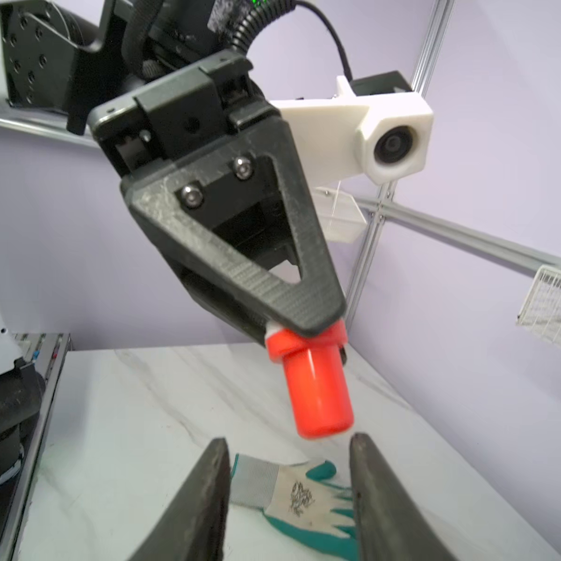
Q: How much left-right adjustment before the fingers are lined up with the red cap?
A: 0.7 centimeters right
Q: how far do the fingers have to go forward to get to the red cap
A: 0.9 centimeters
